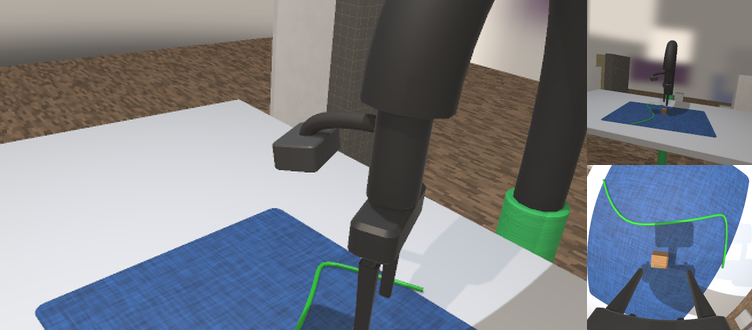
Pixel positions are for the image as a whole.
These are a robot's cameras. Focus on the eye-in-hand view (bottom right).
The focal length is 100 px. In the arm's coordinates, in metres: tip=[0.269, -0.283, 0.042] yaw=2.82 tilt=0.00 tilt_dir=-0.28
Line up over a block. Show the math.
Block: pixel (659, 259)
Spot straight below the gripper: (665, 264)
Error right in the picture ≈ -0.010 m
Error up in the picture ≈ 0.010 m
Picture right, in the arm's axes = (cos(yaw), sin(yaw)) = (cos(2.82), sin(2.82)) = (-0.949, 0.316)
Picture up, in the arm's axes = (-sin(yaw), cos(yaw)) = (-0.316, -0.949)
Move = error right * picture right + error up * picture up = -0.010 * (-0.949, 0.316) + 0.010 * (-0.316, -0.949) = (0.006, -0.013) m
New position = tip + move = (0.269, -0.283) + (0.006, -0.013) = (0.275, -0.296) m
Distance to move = sqrt(0.006^2 + (-0.013)^2) = 0.014 m
Lined up to begin with (within 0.02 m)? 0.014 < 0.02, so yes
